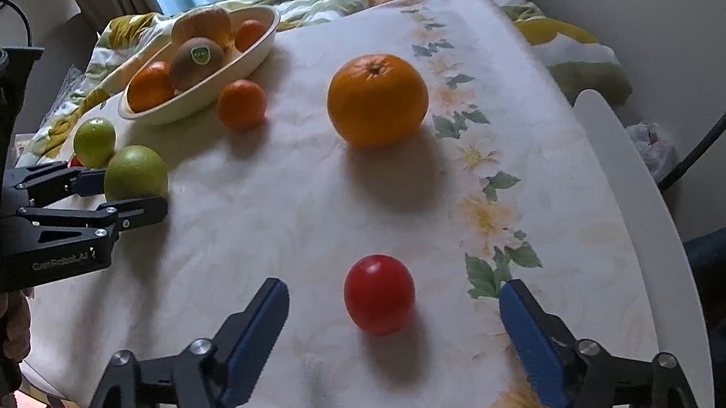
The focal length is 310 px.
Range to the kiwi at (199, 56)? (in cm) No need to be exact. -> Close to 22 cm.
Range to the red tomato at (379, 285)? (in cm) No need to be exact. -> Close to 11 cm.
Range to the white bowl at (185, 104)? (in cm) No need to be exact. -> Close to 20 cm.
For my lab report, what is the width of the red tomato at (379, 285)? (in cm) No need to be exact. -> Close to 3 cm.
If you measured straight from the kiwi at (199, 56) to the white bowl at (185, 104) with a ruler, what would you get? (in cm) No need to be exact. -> Best guess: 5 cm.
